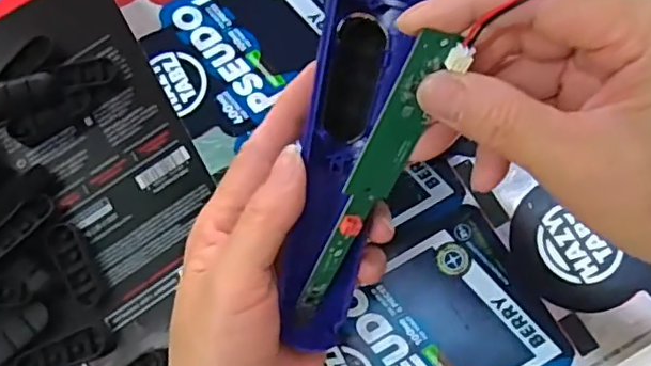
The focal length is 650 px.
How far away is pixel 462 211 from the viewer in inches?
13.42

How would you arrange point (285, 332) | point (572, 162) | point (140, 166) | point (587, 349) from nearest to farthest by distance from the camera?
point (572, 162) < point (285, 332) < point (587, 349) < point (140, 166)

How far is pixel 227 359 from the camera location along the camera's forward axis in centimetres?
23.1

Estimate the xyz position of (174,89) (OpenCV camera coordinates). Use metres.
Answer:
(-0.087, -0.054, 0.375)

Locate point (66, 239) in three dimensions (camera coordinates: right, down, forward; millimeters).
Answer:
(-139, 30, 351)

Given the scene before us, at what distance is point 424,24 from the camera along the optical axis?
19.8cm

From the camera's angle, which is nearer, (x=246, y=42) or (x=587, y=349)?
(x=587, y=349)

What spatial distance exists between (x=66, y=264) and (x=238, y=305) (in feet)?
0.514

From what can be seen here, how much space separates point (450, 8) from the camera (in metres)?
0.194

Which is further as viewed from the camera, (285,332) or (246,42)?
(246,42)

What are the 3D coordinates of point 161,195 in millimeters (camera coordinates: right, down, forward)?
(-91, 7, 362)

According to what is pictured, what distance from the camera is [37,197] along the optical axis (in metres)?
0.356

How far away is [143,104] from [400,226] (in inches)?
6.43

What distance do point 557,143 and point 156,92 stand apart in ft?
0.818

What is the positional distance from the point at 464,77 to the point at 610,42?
0.144 feet

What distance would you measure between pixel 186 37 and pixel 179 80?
0.028m

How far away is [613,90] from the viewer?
0.193 meters

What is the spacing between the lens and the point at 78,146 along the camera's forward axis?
1.220 ft

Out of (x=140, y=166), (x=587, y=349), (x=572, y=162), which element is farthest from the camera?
(x=140, y=166)

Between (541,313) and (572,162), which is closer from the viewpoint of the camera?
(572,162)

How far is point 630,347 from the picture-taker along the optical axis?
0.311 meters

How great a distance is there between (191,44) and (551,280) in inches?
9.49

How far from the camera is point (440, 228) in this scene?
341 millimetres
